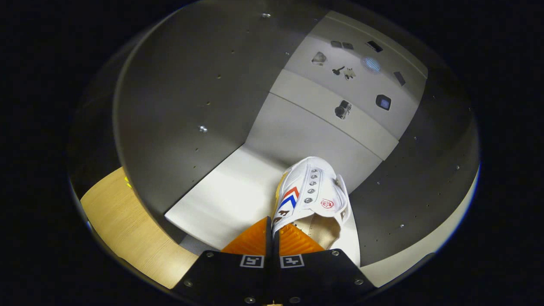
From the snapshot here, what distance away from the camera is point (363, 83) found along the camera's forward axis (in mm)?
239

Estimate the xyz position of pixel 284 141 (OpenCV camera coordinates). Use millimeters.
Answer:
(31, -33, 349)

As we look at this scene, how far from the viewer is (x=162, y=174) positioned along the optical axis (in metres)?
0.110

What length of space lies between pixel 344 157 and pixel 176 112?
351 mm

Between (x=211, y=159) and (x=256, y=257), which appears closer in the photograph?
(x=256, y=257)

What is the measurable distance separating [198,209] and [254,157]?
7.59 inches

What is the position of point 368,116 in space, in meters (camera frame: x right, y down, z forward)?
(0.226, -0.100, 0.267)

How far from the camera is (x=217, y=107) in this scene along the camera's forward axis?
15.1 cm

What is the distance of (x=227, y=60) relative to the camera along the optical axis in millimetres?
105

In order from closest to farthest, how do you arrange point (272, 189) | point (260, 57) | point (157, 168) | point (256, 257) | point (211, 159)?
point (256, 257)
point (157, 168)
point (260, 57)
point (211, 159)
point (272, 189)

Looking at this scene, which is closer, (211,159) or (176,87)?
(176,87)

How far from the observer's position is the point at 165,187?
12.2cm

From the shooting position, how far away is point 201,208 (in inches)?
6.52

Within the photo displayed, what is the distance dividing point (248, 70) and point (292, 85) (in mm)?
159

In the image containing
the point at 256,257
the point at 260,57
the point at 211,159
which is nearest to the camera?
the point at 256,257

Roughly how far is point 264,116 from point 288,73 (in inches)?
5.33

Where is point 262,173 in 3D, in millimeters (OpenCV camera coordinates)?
(-20, 48, 291)

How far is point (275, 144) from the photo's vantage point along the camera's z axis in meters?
0.359

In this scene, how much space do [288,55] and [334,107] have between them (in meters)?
0.170

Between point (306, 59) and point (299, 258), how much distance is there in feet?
1.234

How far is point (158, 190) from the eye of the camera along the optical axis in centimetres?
11.0

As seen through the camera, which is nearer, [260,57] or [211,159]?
[260,57]

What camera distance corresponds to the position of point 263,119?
33.7 centimetres
